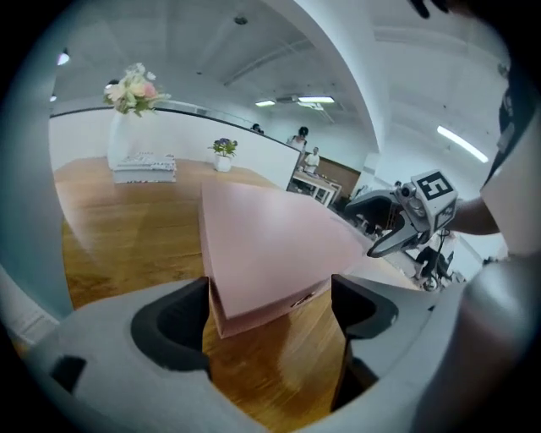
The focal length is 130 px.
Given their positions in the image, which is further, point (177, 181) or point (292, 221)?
point (177, 181)

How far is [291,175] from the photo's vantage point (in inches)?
44.72

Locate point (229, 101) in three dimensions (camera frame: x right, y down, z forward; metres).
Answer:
(-1.757, -4.906, 4.304)

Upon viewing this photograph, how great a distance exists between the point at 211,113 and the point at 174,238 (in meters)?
6.409

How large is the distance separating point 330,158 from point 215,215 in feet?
16.452

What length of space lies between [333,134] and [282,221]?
5.248m

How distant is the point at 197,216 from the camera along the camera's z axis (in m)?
0.219

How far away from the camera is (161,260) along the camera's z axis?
12.2cm

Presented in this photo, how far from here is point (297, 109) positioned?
4.472 meters

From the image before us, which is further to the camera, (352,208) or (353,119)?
(353,119)

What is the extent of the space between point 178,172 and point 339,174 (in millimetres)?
4737

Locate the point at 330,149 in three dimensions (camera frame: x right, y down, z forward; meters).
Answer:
(2.208, -2.377, 4.059)

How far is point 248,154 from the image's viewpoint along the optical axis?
77.4 centimetres

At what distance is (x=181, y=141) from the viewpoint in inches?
19.75

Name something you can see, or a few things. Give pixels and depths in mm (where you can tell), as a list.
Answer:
- white ceiling (254, 52)
- people (314, 158): 3963 mm
- white wall (85, 139)

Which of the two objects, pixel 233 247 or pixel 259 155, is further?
pixel 259 155

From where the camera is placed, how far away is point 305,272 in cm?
11.6

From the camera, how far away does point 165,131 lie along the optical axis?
42.7 centimetres
